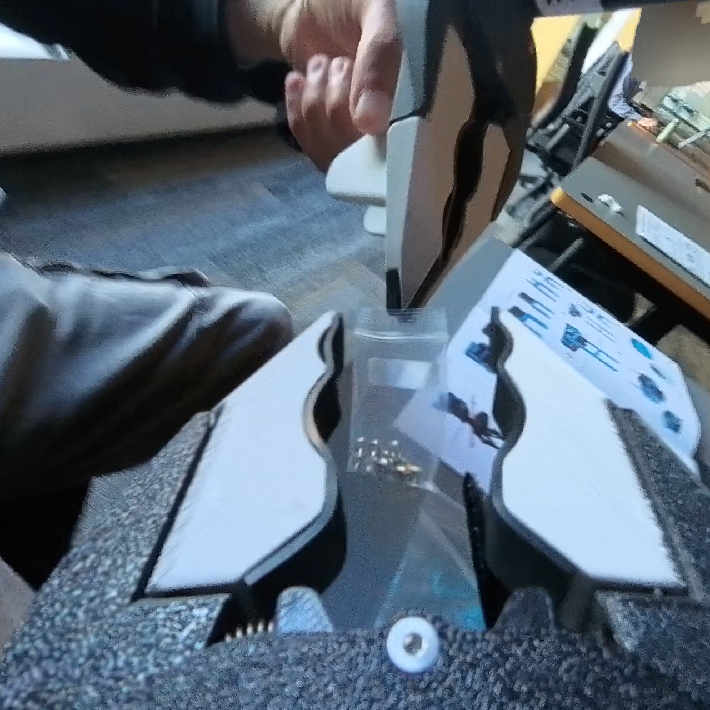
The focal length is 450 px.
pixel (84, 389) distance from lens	17.1 in
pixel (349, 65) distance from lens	8.1 in
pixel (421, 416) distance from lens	6.0 in
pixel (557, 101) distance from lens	96.3 in
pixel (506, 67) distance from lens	7.0 in
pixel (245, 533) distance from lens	2.8 in
